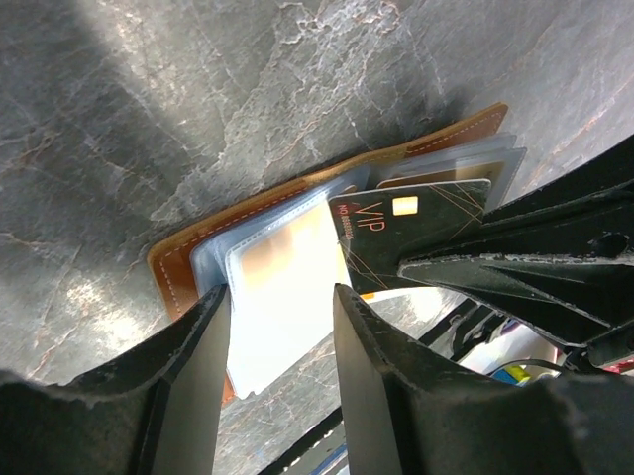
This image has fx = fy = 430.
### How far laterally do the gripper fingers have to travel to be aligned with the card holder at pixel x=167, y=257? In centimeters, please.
I'd say 3.5 cm to the left.

